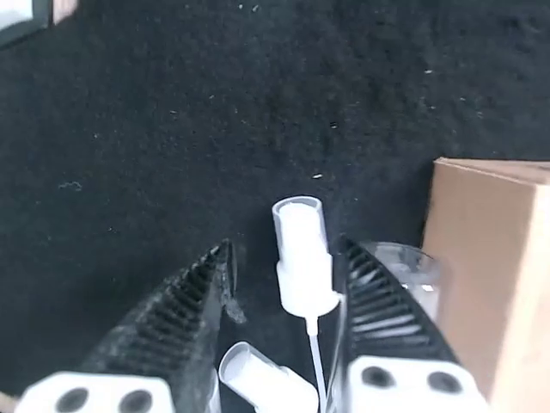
Looking through the camera, the spot at (56, 141) is about 0.14 m away.
The 3D distance between the spot at (350, 338) and the spot at (142, 28) comes to 0.12 m.
The camera sees the spot at (243, 333) at a depth of 0.17 m.
The depth of the spot at (211, 231) is 0.16 m.
The spot at (142, 28) lies at roughly 0.13 m from the camera.
Comparing the spot at (312, 261) and the spot at (350, 338), the smaller distance from the camera belongs to the spot at (350, 338).
The distance from the camera to the spot at (226, 323) is 0.17 m.
